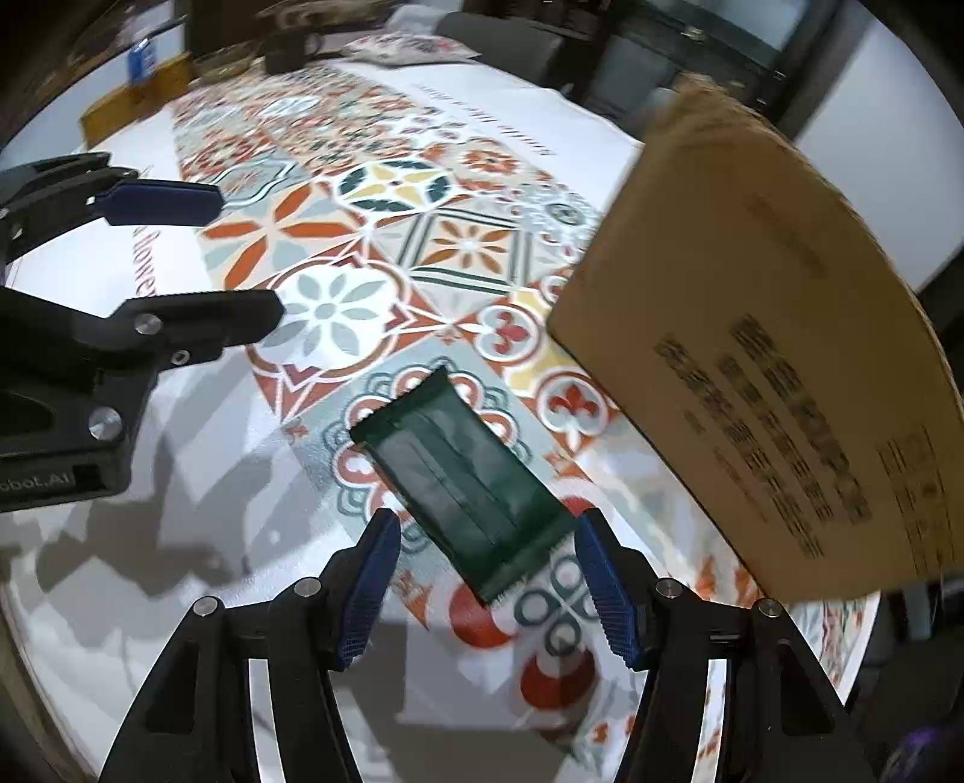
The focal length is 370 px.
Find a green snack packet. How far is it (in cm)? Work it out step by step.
Position in the image: (470, 493)
Opposite edges: (398, 397), (536, 571)
Size in pixels = √((536 - 398)² + (571 - 397)²) = 222 px
True size ≈ 9.2 cm
Distance from the camera = focal length · true size / size in pixels = 370 · 9.2 / 222 = 15.3 cm
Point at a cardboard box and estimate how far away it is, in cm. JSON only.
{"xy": [734, 305], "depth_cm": 10.5}
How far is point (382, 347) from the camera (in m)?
0.174
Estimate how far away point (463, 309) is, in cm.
19.5
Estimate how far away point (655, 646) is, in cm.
6.1
